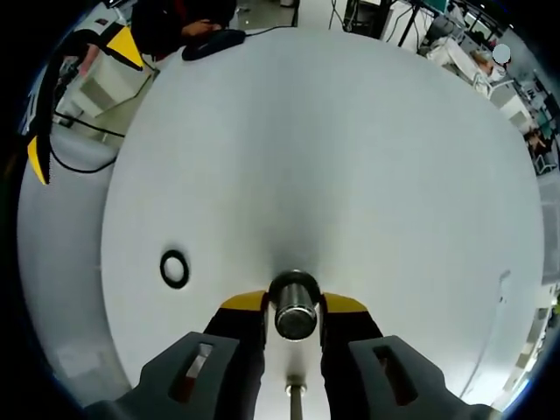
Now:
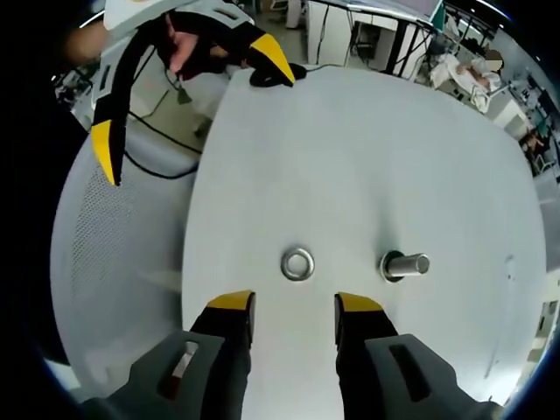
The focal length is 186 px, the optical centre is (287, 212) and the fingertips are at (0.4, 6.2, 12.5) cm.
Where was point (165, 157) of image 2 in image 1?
[89, 152]
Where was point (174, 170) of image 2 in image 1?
[97, 163]
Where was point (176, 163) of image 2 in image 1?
[99, 156]
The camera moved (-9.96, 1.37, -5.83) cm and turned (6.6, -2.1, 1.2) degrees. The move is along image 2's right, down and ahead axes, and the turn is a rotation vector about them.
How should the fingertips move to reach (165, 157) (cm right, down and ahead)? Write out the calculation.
In image 1: (89, 152)
Lens distortion: too large to triangulate
Depth ≈ 20.0 cm
Right of the camera ≈ -16.2 cm
Down from the camera ≈ -7.4 cm
Offset = (right, down, depth) - fingertips = (-16.2, -7.4, 20.0) - (0.4, 6.2, 12.5) = (-16.6, -13.6, 7.5) cm
Is that point where the fingertips would close? no
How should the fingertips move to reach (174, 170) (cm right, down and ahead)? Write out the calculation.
In image 1: (97, 163)
Lens distortion: too large to triangulate
Depth ≈ 21.5 cm
Right of the camera ≈ -15.4 cm
Down from the camera ≈ -5.8 cm
Offset = (right, down, depth) - fingertips = (-15.4, -5.8, 21.5) - (0.4, 6.2, 12.5) = (-15.8, -12.0, 9.0) cm
Is that point where the fingertips would close? no
